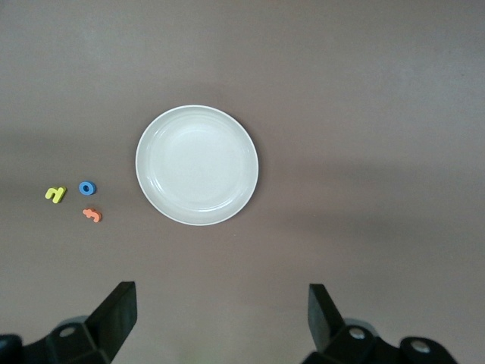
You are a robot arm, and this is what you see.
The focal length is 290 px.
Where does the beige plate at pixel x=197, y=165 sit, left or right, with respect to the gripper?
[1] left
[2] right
[1]
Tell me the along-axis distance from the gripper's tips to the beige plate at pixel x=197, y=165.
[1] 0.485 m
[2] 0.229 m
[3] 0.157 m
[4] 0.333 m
[4]
